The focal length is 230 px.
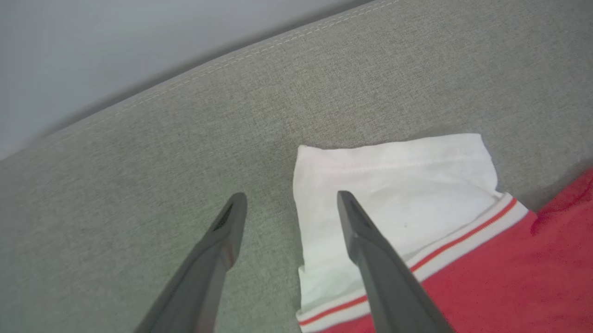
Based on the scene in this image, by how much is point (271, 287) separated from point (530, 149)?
0.772 feet

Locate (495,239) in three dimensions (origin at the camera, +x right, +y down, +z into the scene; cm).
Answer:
(14.6, 5.9, 16.0)

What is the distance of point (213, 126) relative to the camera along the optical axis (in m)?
0.179

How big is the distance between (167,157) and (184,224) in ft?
0.175

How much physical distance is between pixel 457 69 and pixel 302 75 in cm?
13.0

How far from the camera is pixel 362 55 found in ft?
0.615

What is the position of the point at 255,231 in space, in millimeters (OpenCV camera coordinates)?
(-30, 53, 169)

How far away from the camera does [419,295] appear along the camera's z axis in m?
0.060

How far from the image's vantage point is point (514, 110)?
182 millimetres

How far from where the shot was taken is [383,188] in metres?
0.163

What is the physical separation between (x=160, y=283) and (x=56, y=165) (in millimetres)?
129

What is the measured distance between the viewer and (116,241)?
16.9cm

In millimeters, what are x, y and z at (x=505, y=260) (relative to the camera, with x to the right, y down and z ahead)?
(155, 74, 160)

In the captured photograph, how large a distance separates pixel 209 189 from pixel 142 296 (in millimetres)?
94

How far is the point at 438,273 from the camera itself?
15.9 cm

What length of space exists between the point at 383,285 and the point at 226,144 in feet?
0.475

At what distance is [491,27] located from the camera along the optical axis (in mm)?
193

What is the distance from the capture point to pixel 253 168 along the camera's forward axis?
0.174 m
